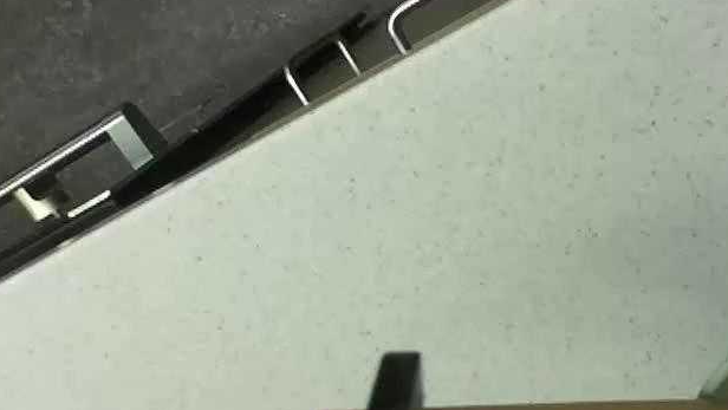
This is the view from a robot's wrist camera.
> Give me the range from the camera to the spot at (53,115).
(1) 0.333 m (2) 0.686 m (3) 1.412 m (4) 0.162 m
3
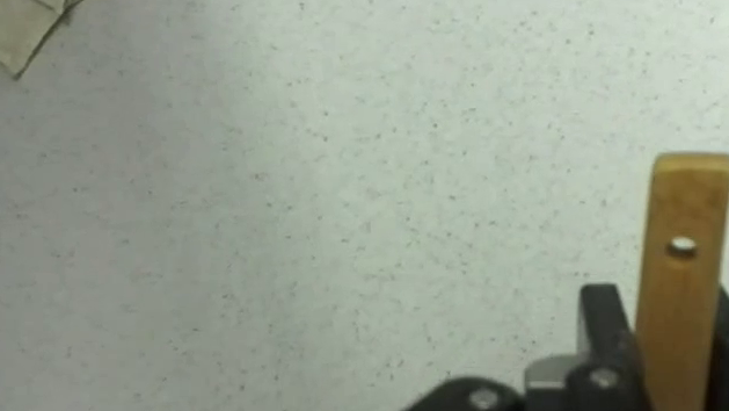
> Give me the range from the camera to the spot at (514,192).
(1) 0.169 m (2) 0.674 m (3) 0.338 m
3
